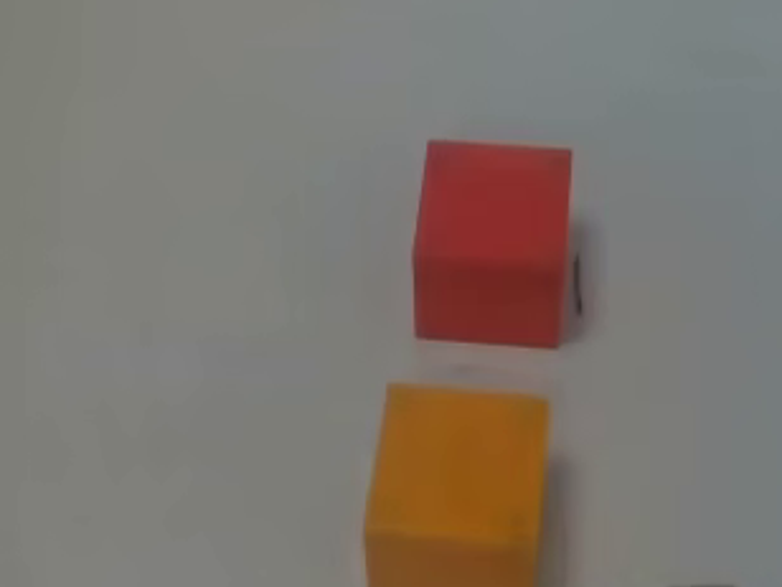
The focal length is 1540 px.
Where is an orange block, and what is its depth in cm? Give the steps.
Position in the image: (458, 484)
Opposite edges: (371, 491), (542, 507)
Size in the image = sqrt((542 - 371)**2 + (507 - 491)**2) = 172 px
Physical size ~ 4.0 cm
Depth = focal length * physical size / size in the image = 1540 * 4.0 / 172 = 35.8 cm
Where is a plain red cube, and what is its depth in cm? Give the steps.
Position in the image: (493, 224)
Opposite edges: (485, 341), (498, 146)
Size in the image = sqrt((498 - 485)**2 + (341 - 146)**2) = 195 px
Physical size ~ 5.4 cm
Depth = focal length * physical size / size in the image = 1540 * 5.4 / 195 = 42.6 cm
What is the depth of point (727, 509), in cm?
40.8
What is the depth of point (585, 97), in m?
0.499
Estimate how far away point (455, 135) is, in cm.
48.5
